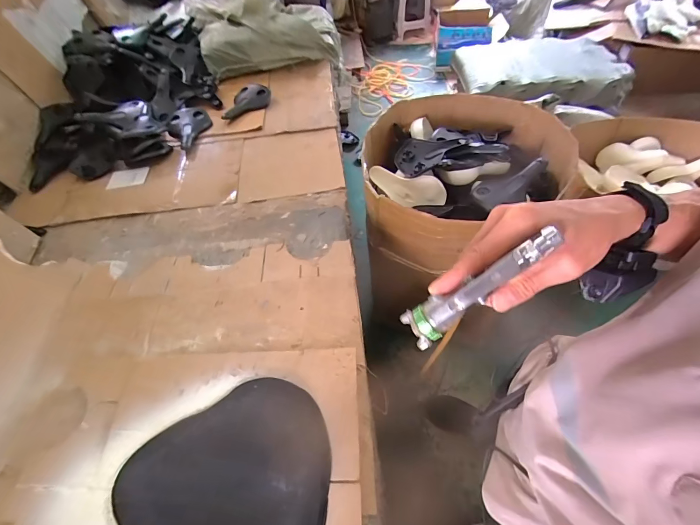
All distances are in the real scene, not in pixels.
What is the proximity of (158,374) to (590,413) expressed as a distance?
0.76 m

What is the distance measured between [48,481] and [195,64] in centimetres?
167.9

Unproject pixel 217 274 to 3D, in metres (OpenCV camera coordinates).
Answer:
(-0.347, 0.031, 0.864)

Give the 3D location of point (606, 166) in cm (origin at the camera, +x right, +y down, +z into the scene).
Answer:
(121.3, -45.1, 155.9)

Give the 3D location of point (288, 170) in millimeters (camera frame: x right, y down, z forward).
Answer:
(-215, -322, 1157)

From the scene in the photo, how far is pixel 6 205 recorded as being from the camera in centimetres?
120.8

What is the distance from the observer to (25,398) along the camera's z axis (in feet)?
2.26

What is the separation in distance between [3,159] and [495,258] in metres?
1.73

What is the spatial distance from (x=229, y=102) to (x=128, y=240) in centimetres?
85.8

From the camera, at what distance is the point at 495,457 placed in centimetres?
49.7

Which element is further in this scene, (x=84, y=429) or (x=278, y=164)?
(x=278, y=164)

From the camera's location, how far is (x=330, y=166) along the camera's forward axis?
1154 mm

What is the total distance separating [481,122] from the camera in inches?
51.91

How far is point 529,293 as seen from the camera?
268 millimetres

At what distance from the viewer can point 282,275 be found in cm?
83.4

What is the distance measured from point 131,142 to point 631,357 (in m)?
1.58

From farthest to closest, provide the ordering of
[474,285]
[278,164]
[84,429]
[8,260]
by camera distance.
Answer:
1. [278,164]
2. [8,260]
3. [84,429]
4. [474,285]

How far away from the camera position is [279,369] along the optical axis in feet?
2.26

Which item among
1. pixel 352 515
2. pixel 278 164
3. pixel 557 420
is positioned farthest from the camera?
pixel 278 164

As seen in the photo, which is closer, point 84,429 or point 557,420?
point 557,420

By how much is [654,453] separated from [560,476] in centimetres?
10.5

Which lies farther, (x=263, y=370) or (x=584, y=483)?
(x=263, y=370)

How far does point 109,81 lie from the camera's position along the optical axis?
1398 mm
